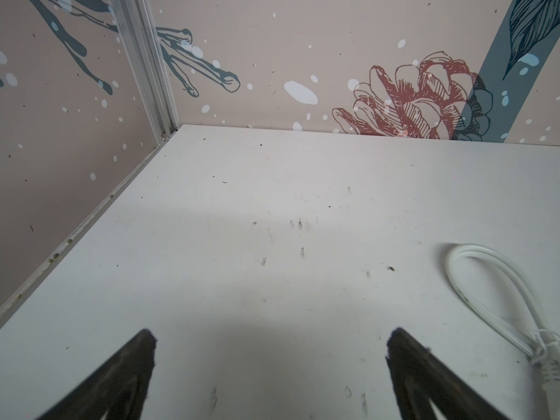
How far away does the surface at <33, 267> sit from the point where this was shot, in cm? 27.0
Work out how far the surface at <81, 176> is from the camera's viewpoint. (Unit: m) 0.320
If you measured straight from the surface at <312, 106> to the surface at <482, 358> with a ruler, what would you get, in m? 0.393
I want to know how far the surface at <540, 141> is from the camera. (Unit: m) 0.433
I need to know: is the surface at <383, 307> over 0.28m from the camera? Nope
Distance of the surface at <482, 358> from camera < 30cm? Yep
